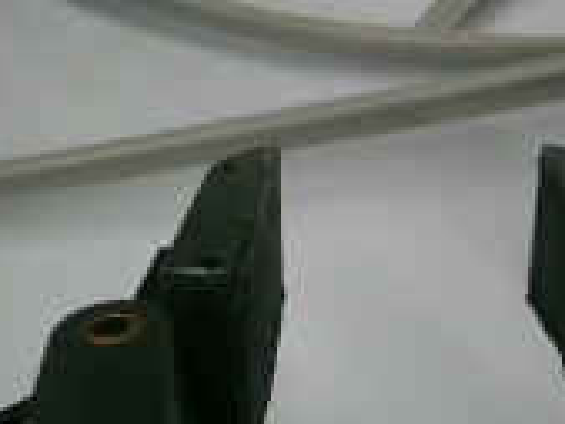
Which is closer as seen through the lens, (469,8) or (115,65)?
(469,8)

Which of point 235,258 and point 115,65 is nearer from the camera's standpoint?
point 235,258

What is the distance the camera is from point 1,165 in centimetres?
21.7

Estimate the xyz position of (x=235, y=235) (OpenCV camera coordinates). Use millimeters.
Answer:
(-5, 2, 81)

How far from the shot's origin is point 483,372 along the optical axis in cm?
16.2

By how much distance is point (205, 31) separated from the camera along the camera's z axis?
8.59 inches

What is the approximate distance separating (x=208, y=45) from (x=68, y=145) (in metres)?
0.050

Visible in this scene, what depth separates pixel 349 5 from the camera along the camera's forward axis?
20.9 centimetres

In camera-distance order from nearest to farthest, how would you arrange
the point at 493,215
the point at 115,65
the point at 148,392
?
the point at 148,392 < the point at 493,215 < the point at 115,65

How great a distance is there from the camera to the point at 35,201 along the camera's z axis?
21.0 centimetres

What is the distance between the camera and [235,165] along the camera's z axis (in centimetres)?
9.8

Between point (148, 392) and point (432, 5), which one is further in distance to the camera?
point (432, 5)

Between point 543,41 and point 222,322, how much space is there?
14.0 centimetres

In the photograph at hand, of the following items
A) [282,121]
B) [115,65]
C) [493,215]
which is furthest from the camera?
[115,65]

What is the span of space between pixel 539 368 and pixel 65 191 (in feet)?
0.438

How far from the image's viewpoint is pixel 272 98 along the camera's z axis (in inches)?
8.00

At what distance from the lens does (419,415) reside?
6.41 inches

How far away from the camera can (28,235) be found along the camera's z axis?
0.207 metres

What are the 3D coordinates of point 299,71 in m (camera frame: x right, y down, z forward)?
(0.005, -0.040, 0.204)

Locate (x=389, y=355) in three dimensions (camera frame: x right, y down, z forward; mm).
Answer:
(25, 33, 169)

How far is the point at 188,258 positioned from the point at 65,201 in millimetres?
140

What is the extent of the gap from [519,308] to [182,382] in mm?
110
